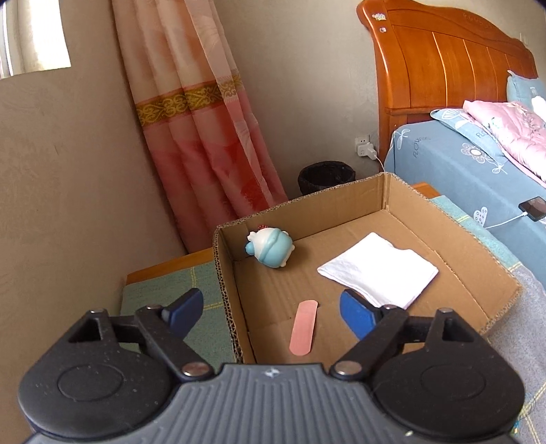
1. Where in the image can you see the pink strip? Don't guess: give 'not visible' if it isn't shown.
(303, 327)
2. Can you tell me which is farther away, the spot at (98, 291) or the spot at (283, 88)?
The spot at (283, 88).
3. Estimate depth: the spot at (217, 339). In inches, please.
10.4 inches.
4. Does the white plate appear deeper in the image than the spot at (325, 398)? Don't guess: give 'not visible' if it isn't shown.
not visible
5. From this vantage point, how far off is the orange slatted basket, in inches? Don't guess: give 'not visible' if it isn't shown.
not visible
